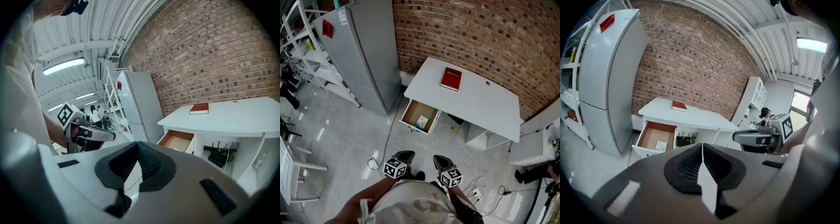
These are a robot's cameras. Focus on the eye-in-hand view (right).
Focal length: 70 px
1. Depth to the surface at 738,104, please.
64.4 in.
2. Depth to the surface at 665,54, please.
28.1 in.
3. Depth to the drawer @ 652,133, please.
22.0 in.
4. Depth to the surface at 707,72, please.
41.1 in.
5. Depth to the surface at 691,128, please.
48.0 in.
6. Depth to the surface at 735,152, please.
2.5 in.
